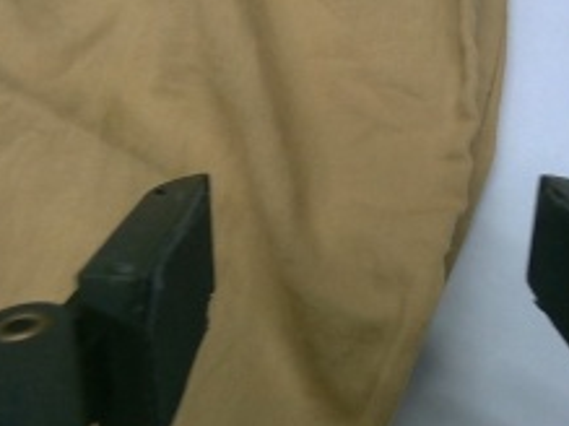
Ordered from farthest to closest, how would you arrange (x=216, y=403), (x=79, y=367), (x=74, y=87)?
(x=74, y=87) > (x=216, y=403) > (x=79, y=367)

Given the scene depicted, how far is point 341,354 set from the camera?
0.422ft

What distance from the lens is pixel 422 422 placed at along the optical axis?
0.12 m

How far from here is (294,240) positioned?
14.3 centimetres

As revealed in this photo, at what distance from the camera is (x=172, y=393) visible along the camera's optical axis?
75 millimetres

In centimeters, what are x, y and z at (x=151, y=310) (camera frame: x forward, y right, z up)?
(6.8, -1.5, -1.1)

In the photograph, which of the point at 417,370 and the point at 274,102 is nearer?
the point at 417,370

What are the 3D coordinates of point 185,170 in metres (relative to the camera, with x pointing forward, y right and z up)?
(0.155, -0.026, 0.012)

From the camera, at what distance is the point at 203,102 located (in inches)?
6.51

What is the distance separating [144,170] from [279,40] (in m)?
0.06

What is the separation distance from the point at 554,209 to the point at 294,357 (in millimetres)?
68

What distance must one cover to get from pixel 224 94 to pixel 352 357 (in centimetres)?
8.4

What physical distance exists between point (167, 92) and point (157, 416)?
11.7 cm

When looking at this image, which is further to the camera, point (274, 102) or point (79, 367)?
point (274, 102)

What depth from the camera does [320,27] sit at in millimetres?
175

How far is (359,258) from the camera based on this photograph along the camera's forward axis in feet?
0.46

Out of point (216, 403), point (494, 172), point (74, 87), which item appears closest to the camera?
point (216, 403)

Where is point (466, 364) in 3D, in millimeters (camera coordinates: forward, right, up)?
(128, 41, -34)

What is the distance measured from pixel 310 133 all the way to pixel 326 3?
0.05 metres

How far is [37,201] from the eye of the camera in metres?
0.15

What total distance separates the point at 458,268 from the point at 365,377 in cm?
3.6

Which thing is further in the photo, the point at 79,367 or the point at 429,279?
the point at 429,279

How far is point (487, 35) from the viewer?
168 millimetres
